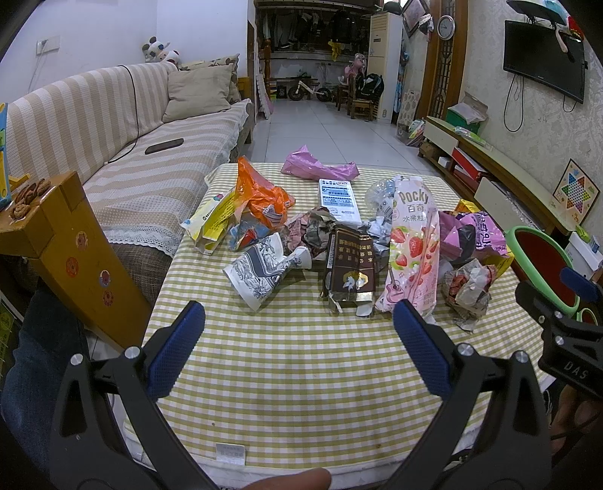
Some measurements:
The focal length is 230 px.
What's the distance to the surface at (321,54) from the camera position? Tell me briefly.
Maybe 3.414 m.
Find the real distance, not the image one, between the surface at (321,54) and the surface at (138,201). Tell me briefly.
The distance is about 4.579 m.
Of the two, the surface at (470,281) and the surface at (138,201), which one is farther back? Tell me briefly.
The surface at (138,201).
The surface at (472,151) farther than the surface at (463,324) by? Tell me briefly.
Just about 0.949 m.
What distance separates the surface at (435,273) from the camera? Tell me briefly.
0.207 m.
i need the depth for the surface at (183,305)
Tell me briefly.
About 0.219 m.
How far is the surface at (472,151) located from the surface at (435,273)? Tell me briefly.
It comes to 1.516 m.
